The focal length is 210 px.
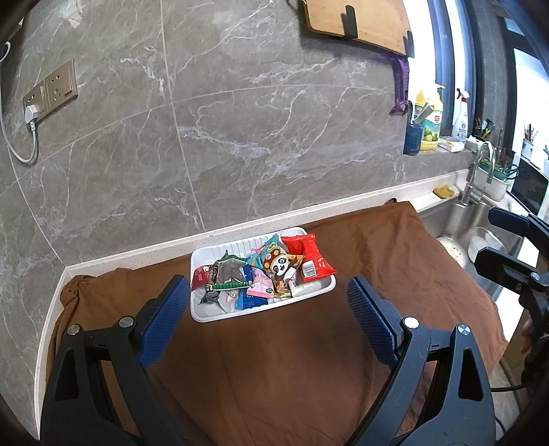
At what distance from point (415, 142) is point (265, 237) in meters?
0.541

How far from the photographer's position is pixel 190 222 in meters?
0.448

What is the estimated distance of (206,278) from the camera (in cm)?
37.5

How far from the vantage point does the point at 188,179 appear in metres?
0.394

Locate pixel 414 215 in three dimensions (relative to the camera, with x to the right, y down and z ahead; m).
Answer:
(0.444, -0.021, 0.540)

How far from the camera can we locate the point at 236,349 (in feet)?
1.003

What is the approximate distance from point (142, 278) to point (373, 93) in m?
0.704

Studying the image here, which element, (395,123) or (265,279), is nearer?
(265,279)

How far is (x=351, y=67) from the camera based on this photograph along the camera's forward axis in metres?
0.349

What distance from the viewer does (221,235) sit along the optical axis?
47.7 cm

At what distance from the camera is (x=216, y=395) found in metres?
0.238

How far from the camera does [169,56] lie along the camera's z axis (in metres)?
0.250

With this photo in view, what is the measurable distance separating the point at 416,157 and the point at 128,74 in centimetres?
78.9

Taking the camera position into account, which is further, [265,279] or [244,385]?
[265,279]

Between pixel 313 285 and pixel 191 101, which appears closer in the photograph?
pixel 191 101

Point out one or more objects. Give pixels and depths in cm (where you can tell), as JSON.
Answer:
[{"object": "panda packet", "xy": [281, 266], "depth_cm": 36.1}, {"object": "red packet", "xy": [310, 256], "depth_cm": 37.6}, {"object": "wall socket", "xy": [51, 91]}, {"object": "faucet", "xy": [475, 171]}, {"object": "brown cloth", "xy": [292, 360], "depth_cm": 28.7}, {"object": "white ribbed tray", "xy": [205, 314], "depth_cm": 33.8}]

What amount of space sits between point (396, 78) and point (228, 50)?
1.383ft

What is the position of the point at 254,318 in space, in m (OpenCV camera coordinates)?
(-0.027, 0.174, 0.355)
